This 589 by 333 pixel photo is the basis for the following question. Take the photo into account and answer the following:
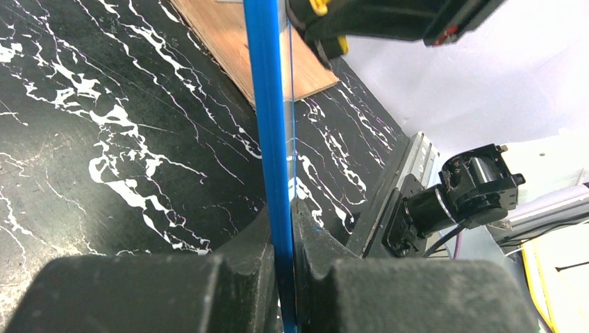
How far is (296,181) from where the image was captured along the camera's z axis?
34.8cm

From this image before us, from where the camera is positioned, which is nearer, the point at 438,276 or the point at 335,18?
the point at 438,276

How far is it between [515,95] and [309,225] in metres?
0.651

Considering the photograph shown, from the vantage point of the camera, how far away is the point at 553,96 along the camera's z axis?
0.544m

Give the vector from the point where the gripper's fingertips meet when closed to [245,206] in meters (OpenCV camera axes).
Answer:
(-0.039, 0.017, 0.135)

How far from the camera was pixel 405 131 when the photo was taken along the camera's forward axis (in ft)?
2.289

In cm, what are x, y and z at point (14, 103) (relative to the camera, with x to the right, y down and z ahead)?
(-19.0, -4.6, 20.5)

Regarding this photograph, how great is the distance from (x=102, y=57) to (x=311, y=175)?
24.6cm

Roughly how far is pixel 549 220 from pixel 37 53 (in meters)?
0.852

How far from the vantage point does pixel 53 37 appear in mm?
246

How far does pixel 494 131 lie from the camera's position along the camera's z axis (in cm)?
61.5

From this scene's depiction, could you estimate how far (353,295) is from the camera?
3.1cm

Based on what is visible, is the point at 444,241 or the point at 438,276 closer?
the point at 438,276

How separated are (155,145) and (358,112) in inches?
15.09

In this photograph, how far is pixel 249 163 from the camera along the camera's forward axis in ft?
1.035

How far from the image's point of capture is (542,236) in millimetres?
633

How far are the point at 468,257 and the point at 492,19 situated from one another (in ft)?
1.403

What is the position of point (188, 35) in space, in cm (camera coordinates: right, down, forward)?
(-12.0, -15.9, 35.5)

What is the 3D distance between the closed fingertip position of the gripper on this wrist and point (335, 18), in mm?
119

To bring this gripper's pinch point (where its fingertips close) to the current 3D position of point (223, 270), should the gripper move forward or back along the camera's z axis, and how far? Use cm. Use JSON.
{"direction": "back", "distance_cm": 11.2}

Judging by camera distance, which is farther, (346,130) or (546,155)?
(346,130)

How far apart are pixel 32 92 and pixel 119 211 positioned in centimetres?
10.8

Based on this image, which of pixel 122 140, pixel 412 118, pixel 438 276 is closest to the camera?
pixel 438 276

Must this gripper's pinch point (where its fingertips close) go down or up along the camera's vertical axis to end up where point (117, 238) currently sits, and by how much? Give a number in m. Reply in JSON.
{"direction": "down", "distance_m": 0.030}

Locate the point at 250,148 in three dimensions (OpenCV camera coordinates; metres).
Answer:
(-0.042, -0.023, 0.328)

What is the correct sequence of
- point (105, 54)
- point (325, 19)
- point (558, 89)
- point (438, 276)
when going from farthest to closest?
point (558, 89) > point (105, 54) > point (325, 19) > point (438, 276)

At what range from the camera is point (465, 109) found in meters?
0.619
